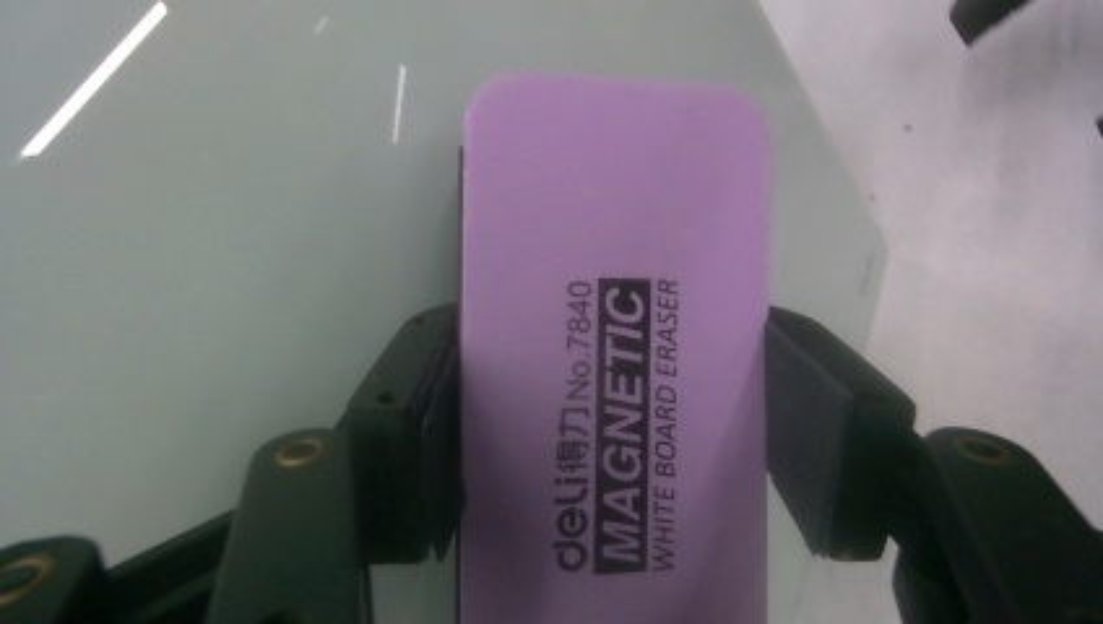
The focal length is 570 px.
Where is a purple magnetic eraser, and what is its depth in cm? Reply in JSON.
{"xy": [617, 167], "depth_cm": 8.3}
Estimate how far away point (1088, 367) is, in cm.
20.3
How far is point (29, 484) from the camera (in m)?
0.086
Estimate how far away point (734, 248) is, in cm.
8.4
